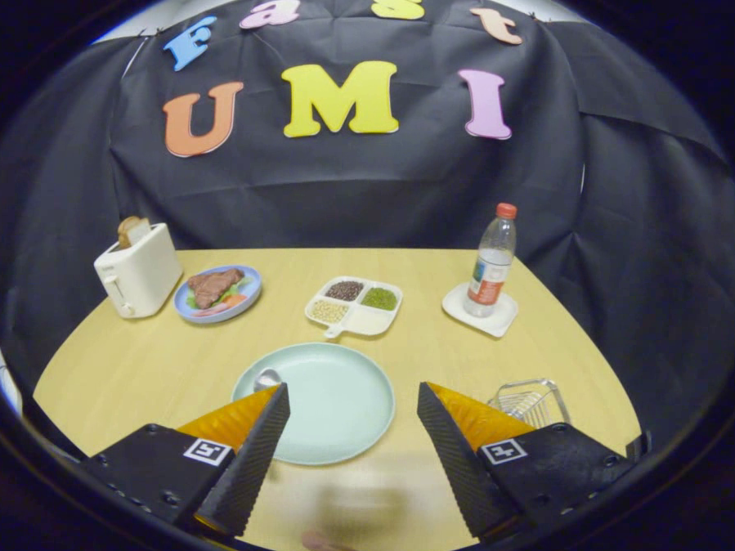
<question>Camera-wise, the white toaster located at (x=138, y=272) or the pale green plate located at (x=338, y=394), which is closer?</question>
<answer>That would be the pale green plate.</answer>
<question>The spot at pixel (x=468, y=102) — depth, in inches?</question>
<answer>Close to 24.7 inches.</answer>
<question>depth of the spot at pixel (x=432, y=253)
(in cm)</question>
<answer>72.9 centimetres, roughly.</answer>
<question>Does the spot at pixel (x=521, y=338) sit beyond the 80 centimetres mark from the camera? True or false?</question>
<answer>false</answer>
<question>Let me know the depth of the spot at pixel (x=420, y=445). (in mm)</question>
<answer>233 millimetres from the camera.</answer>
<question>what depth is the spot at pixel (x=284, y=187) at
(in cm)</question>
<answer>Its depth is about 78.2 centimetres.</answer>
